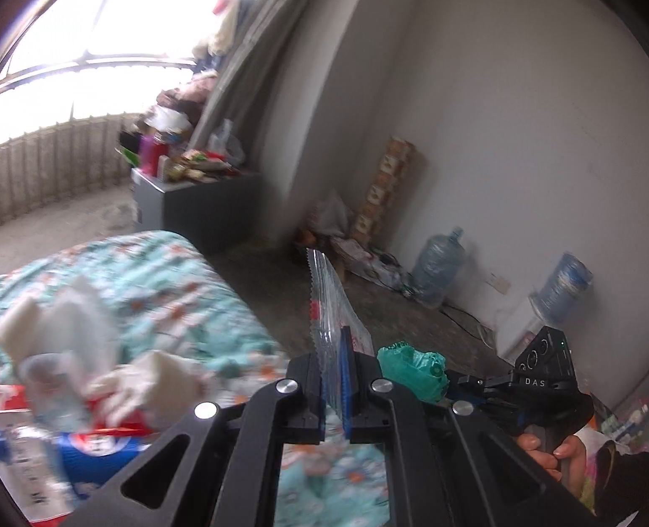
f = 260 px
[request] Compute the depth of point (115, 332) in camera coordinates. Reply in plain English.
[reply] The image puts point (115, 332) at a depth of 0.237 m.
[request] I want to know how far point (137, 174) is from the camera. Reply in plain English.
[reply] The distance between the lens and point (137, 174) is 0.876 m.
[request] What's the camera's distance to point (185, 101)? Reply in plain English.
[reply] Point (185, 101) appears at a camera distance of 1.118 m.
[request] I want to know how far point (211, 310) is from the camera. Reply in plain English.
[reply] Along the camera's viewing axis, point (211, 310) is 0.323 m out.
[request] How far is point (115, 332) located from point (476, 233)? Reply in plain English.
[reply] The distance of point (115, 332) from point (476, 233) is about 1.650 m.
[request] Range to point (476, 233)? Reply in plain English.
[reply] The distance from the camera to point (476, 233) is 1.366 m.
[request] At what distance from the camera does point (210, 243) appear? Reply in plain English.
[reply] From the viewpoint of this photo, point (210, 243) is 1.151 m away.
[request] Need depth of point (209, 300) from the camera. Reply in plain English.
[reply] The distance between the lens and point (209, 300) is 0.336 m.
